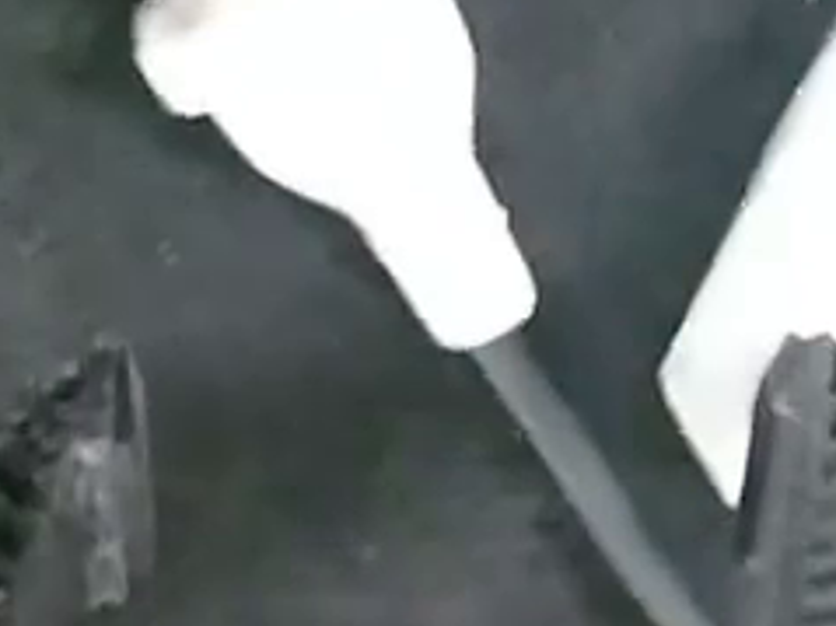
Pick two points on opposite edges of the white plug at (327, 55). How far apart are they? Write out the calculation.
Real span ≈ 2.4 cm
Endpoints: (159, 94), (462, 25)
Span in the image = √((462 - 159)² + (94 - 25)²) = 311 px
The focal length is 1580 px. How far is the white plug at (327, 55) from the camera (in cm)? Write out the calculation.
Depth = focal length × real span / span in the image = 1580 × 2.4 / 311 = 12.2 cm
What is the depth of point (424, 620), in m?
0.15
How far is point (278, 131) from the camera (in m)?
0.12
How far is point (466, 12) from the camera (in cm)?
12.6
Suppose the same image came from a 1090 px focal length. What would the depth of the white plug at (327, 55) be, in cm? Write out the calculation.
Depth = focal length × real span / span in the image = 1090 × 2.4 / 311 = 8.4 cm
